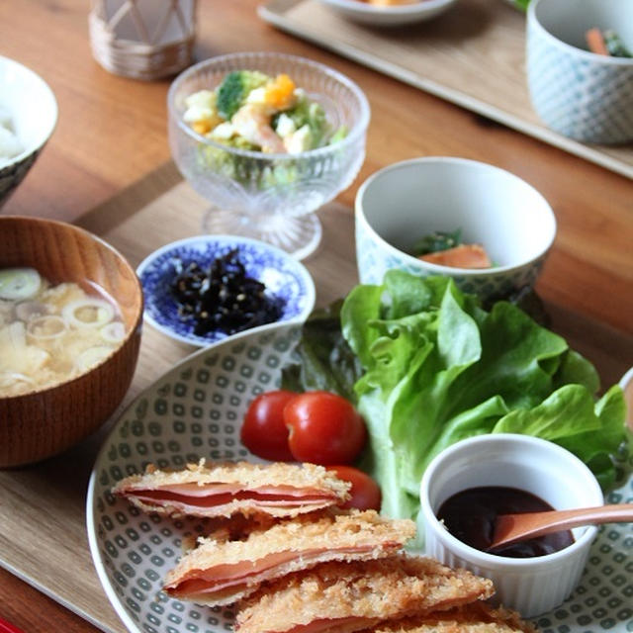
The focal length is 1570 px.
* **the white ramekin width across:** 2.8 inches
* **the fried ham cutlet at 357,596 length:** 3.7 inches
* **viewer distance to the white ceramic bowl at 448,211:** 30.7 inches
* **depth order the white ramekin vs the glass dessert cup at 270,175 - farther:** the glass dessert cup
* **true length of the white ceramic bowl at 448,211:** 3.8 inches
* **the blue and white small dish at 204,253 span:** 3.2 inches
